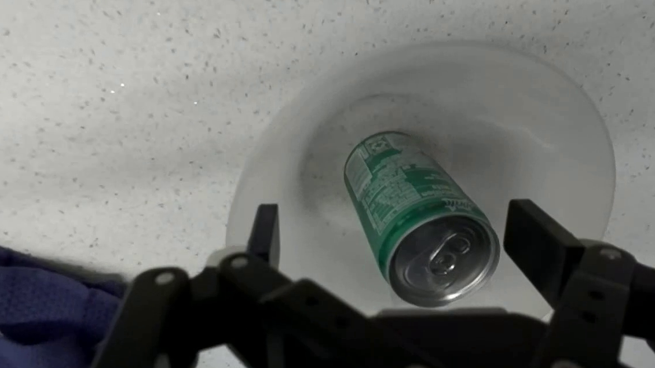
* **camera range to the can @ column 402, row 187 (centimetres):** 21.1
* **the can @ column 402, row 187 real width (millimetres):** 53
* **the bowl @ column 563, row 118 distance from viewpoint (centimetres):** 29.4
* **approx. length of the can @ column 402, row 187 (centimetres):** 10.7
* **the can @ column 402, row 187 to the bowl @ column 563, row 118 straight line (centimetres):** 16.0
